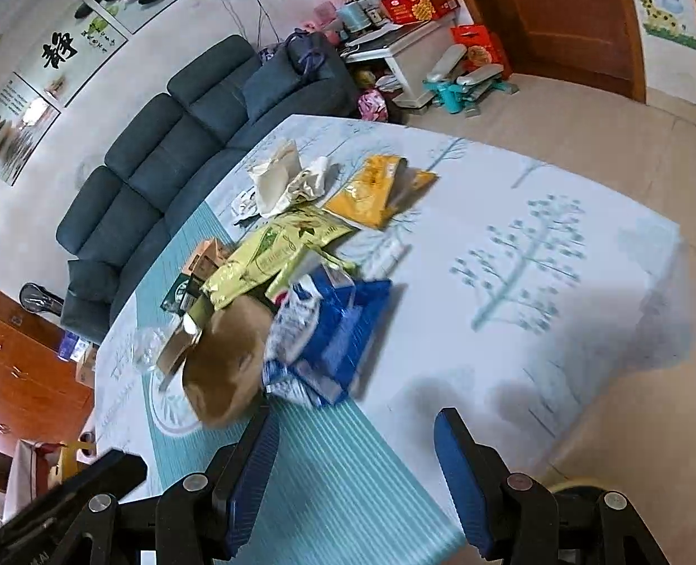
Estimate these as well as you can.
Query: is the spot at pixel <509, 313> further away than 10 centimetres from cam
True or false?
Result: true
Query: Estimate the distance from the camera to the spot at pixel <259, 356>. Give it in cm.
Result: 31.5
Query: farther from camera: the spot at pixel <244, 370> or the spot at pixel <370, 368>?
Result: spot at pixel <244, 370>
